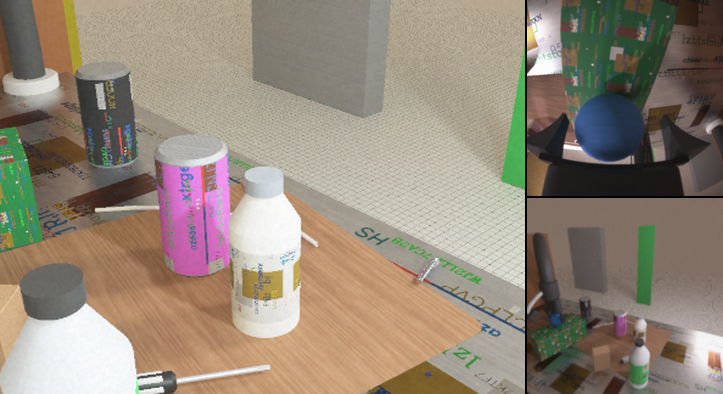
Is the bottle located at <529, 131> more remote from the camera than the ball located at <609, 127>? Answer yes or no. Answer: yes
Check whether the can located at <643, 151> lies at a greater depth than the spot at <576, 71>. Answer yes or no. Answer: yes
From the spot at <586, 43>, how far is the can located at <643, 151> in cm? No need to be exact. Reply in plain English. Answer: 29 cm or so.
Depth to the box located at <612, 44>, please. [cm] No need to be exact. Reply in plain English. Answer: It's 8 cm away.
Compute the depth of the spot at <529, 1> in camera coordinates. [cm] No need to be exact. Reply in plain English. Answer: I'd say 9 cm.
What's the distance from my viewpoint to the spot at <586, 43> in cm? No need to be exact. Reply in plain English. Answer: The spot at <586, 43> sits about 8 cm away.
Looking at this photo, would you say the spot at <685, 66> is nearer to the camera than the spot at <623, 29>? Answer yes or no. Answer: no
